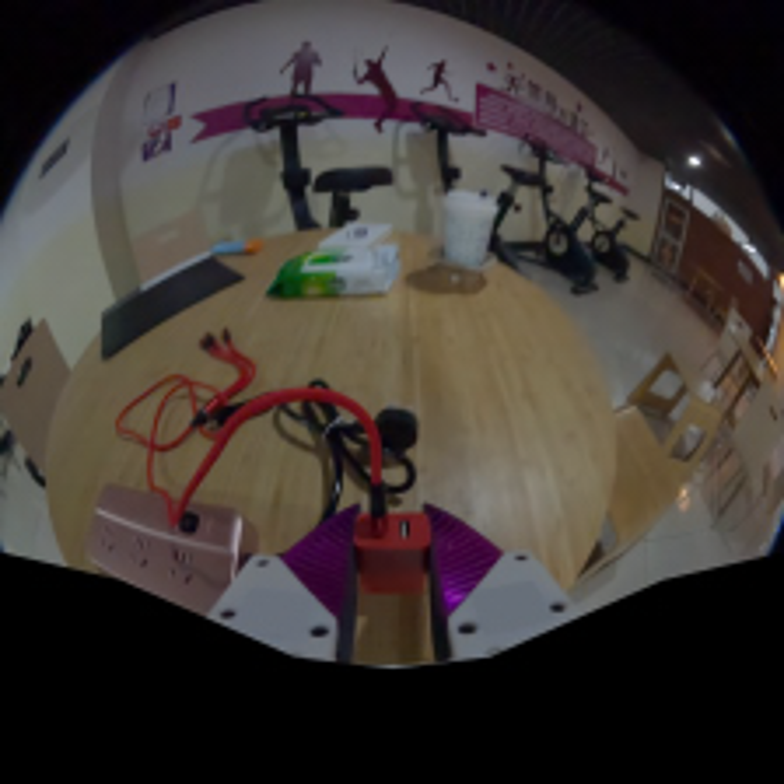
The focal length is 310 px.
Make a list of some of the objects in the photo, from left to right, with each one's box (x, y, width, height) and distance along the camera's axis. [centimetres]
- red charging cable: [116, 329, 140, 189], 33.5 cm
- black power cord: [210, 378, 206, 147], 22.9 cm
- green wet wipes pack: [266, 245, 133, 53], 42.6 cm
- white plastic cup: [444, 189, 53, 81], 39.8 cm
- exercise bike: [490, 140, 108, 154], 237.4 cm
- exercise bike: [584, 168, 56, 116], 286.7 cm

